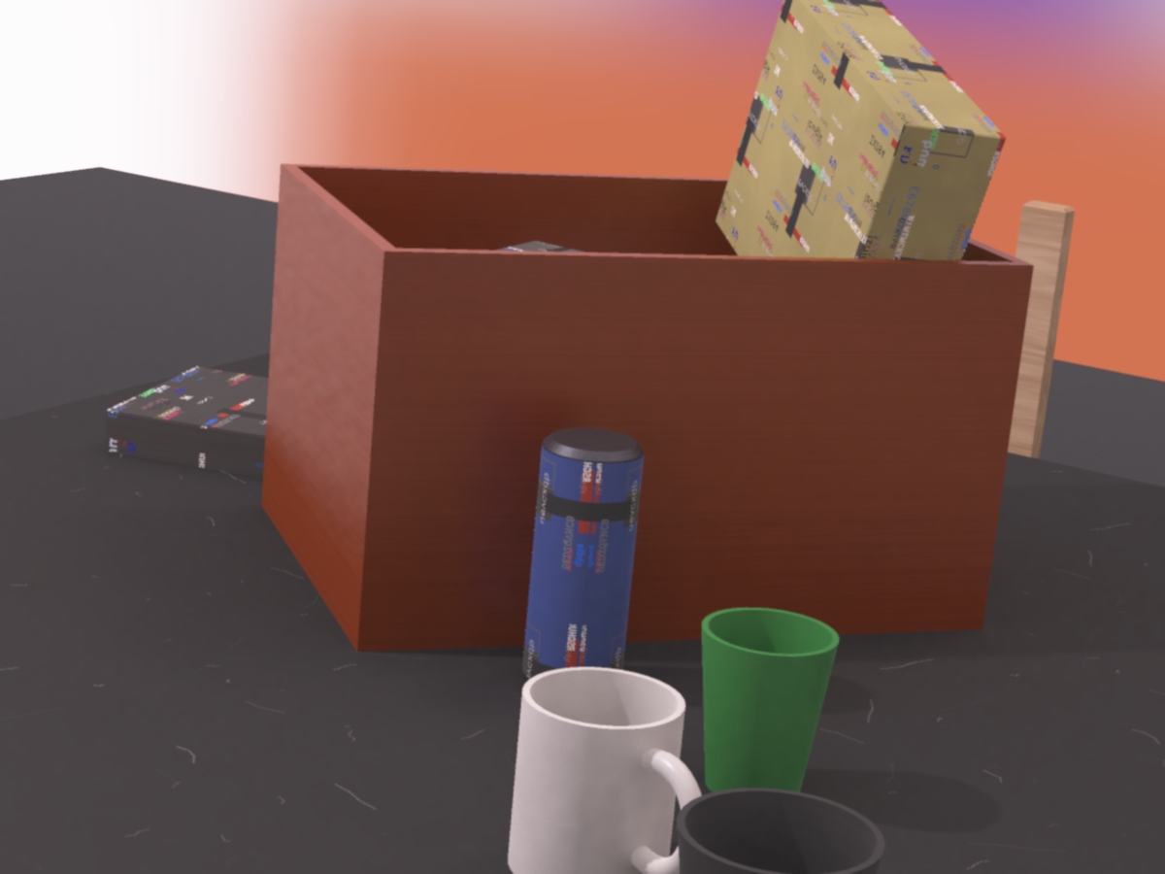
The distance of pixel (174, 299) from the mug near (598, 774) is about 4.9 meters.
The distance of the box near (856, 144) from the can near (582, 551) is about 0.3 meters.
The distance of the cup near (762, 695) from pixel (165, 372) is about 4.1 meters.
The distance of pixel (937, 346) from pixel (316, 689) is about 0.4 meters.
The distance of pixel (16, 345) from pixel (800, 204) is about 4.0 meters.
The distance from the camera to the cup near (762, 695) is 1.1 meters.
